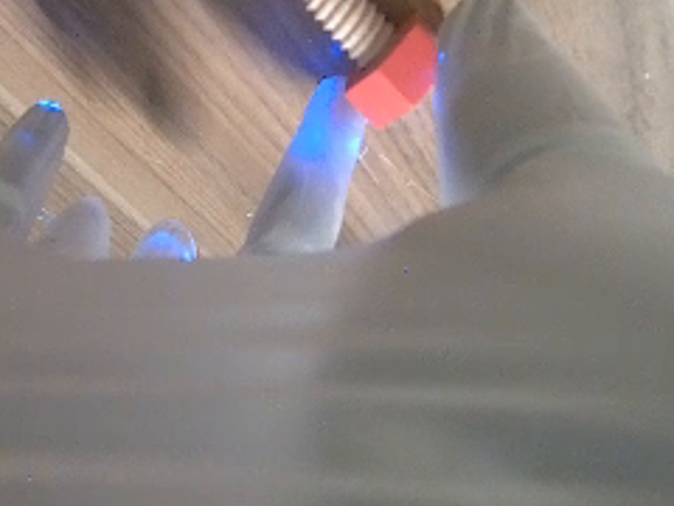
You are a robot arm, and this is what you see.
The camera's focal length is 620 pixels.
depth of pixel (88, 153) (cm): 26.1
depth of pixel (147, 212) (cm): 29.4
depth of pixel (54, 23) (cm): 19.2
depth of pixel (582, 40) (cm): 15.7
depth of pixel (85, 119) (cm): 23.7
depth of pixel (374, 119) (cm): 16.0
